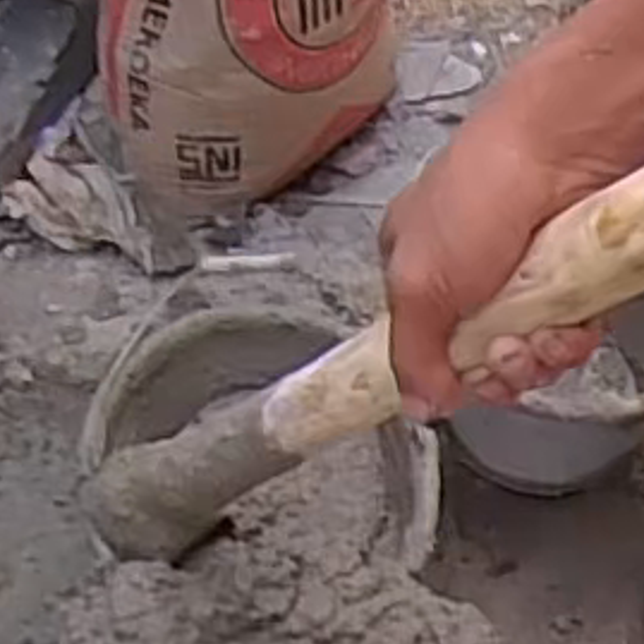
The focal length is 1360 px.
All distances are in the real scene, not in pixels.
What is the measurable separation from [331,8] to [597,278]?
89.1 cm

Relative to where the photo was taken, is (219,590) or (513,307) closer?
(513,307)

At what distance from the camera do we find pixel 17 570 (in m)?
1.213

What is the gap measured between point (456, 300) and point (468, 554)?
767 mm

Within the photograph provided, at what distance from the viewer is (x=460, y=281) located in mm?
456

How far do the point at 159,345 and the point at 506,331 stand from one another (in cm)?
66.6

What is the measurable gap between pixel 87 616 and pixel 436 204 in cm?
36.2

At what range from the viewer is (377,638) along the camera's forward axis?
0.741 m

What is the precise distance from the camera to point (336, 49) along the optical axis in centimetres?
131.3

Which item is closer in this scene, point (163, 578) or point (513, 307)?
point (513, 307)

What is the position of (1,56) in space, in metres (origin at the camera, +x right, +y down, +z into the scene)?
(-0.344, -0.288, 1.500)

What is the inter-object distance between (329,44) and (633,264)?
92.6cm

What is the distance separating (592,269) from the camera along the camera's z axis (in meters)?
0.422

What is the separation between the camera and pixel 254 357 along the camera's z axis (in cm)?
114.5

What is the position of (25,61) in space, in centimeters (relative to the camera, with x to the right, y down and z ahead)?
(-31.6, -28.1, 148.6)

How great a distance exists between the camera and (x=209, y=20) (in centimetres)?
122.4

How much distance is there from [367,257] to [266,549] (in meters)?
0.696

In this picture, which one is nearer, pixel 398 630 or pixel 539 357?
pixel 539 357

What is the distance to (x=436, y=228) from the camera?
446 millimetres

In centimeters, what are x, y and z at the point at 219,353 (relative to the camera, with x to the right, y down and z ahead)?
(-8.3, 2.5, 113.4)

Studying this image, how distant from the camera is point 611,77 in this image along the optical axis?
0.418 metres
